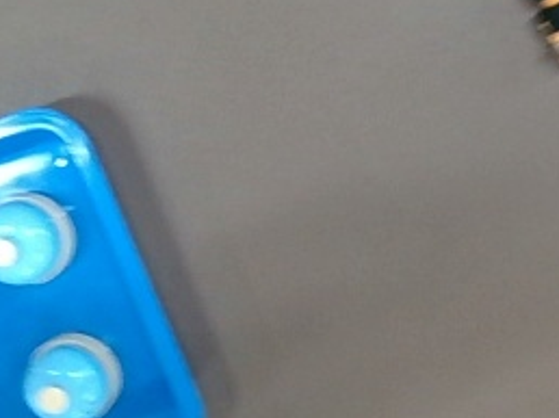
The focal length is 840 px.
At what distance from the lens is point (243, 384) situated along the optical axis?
629mm

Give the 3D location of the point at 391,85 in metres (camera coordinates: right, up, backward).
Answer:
(0.076, 0.083, -0.560)

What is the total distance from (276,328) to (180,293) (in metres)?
0.07

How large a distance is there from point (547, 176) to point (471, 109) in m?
0.07

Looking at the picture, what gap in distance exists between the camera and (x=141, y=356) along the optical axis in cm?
63.6

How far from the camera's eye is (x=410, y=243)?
58.2cm

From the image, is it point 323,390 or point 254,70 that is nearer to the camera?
point 254,70

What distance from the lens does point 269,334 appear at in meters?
0.62

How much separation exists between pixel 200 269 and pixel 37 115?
0.495ft

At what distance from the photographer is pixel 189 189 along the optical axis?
1.978ft

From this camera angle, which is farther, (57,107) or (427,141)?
(57,107)

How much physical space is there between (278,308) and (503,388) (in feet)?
0.56

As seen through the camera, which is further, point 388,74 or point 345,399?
point 345,399

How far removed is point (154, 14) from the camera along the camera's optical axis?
58.0 cm

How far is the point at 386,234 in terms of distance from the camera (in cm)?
58.4

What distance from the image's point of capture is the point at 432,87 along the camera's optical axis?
55.5 cm

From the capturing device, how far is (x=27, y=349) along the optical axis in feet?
2.13

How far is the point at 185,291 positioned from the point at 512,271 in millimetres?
234

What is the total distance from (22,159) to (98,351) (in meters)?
0.15

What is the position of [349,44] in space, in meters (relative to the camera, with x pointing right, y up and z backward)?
(0.048, 0.111, -0.559)

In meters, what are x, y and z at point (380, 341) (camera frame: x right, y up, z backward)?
(0.073, -0.095, -0.602)
